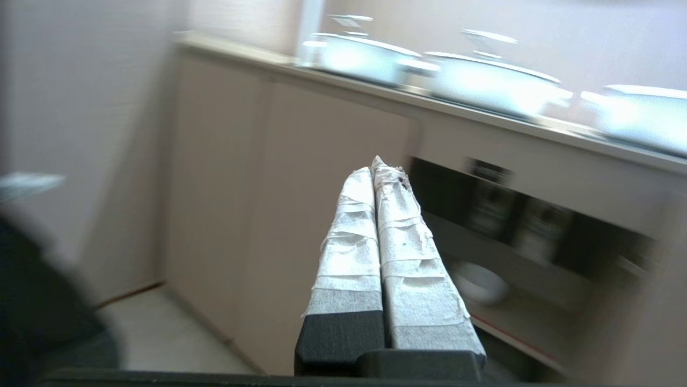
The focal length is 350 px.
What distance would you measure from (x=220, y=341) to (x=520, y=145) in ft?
3.65

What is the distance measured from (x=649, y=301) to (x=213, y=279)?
1074mm

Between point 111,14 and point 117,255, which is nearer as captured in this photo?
point 111,14

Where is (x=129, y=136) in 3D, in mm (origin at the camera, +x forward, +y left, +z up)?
(1088, 692, 187)

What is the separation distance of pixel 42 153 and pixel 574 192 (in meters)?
1.25

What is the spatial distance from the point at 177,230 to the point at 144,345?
38.0cm

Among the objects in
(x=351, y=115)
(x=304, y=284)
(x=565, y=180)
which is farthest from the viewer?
(x=304, y=284)

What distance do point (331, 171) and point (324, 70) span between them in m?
0.51

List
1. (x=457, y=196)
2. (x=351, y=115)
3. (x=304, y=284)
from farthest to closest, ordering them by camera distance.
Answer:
(x=457, y=196) → (x=304, y=284) → (x=351, y=115)

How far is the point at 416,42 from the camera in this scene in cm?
120.5

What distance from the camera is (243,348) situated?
3.556 feet

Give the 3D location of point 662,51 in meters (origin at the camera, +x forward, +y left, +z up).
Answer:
(0.838, -0.772, 0.352)

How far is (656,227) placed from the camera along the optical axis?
48.3cm

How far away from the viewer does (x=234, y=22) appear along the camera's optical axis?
124.1cm

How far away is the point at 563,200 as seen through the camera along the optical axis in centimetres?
53.8

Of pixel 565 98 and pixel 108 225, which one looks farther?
pixel 108 225

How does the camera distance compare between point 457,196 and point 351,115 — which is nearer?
point 351,115

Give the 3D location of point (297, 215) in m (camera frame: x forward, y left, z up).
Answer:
(0.858, 0.122, -0.050)

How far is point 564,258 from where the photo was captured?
34.93 inches

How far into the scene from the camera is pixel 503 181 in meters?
0.58

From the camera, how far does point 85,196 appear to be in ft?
3.47

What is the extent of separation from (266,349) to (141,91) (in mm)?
882

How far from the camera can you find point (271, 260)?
94.2 centimetres
